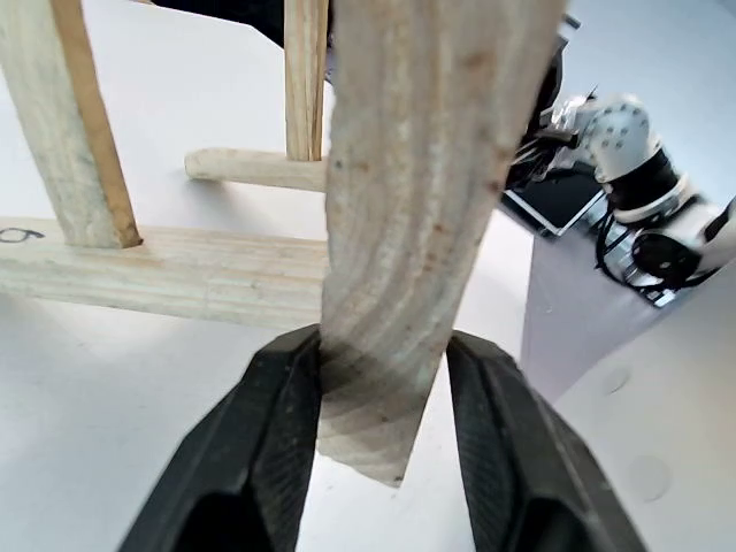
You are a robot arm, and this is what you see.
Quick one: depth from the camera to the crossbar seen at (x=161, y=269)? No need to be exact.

5 in.

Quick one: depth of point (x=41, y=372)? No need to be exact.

6 in.

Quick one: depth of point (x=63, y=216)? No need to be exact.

5 in.

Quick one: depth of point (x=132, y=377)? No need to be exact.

7 in.

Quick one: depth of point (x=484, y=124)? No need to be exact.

2 in.

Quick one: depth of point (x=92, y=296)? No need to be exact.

5 in.

